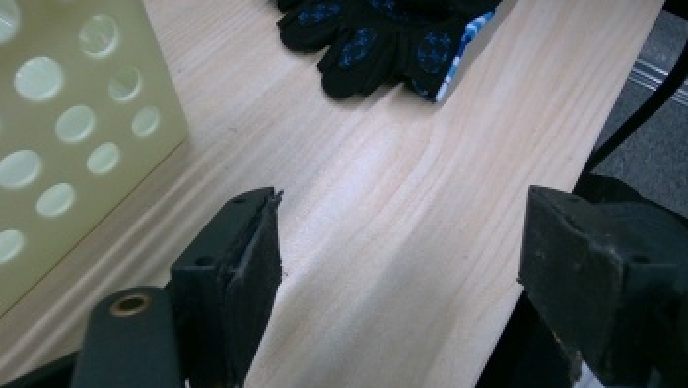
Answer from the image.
Find the distance between the spot at pixel column 91, row 48 and the camera. Use mm. Answer in a sentence. -> In this image, the depth of the spot at pixel column 91, row 48 is roughly 94 mm.
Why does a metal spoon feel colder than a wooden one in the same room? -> Metal conducts heat away from your hand faster than wood does.
As seen in the photo, which lies farther from the camera: the spot at column 385, row 16 or the perforated basket at column 38, row 97? Answer in a sentence. -> Between the spot at column 385, row 16 and the perforated basket at column 38, row 97, the one lying at greater depth is the spot at column 385, row 16.
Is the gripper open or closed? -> It's open.
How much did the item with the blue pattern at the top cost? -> Can't tell from the photo.
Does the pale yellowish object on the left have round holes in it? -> Yes, it has several rows of round holes.
Work out how far the spot at pixel column 322, row 274 is from the camera's viewpoint. Use mm. Answer in a sentence. -> Along the camera's viewing axis, the spot at pixel column 322, row 274 is 127 mm out.
